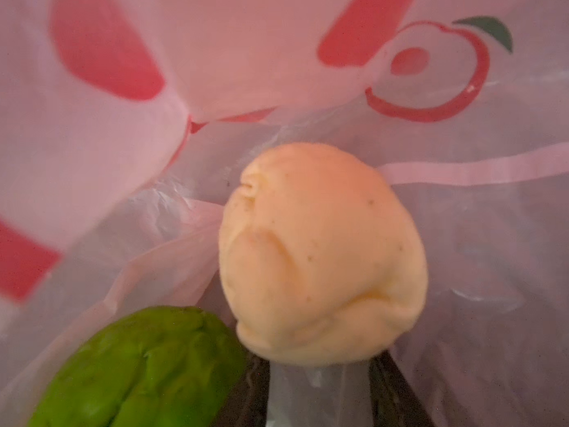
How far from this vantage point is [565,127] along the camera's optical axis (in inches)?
3.34

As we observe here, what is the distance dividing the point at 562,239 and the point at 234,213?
103mm

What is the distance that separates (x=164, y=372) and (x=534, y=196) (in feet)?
0.442

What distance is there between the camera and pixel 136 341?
0.338ft

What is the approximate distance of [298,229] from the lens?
0.073 metres

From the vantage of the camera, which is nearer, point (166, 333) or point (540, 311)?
point (540, 311)

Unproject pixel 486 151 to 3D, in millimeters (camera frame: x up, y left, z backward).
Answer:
(23, -79, -99)

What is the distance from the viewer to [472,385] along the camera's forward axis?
0.273 feet

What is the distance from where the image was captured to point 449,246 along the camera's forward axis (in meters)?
0.098

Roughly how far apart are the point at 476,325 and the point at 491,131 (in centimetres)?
6.9

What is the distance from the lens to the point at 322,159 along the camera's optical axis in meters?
0.081

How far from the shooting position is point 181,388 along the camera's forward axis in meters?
0.092

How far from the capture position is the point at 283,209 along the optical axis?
76mm

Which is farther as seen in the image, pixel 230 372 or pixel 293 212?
pixel 230 372

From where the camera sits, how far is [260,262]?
0.072m

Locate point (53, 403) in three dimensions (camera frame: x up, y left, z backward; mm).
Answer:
(-57, 72, -99)

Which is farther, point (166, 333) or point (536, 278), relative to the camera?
point (166, 333)

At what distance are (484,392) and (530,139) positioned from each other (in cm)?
8.3

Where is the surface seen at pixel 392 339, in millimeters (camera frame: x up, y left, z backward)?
(-32, -30, -74)

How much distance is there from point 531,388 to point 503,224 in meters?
0.047
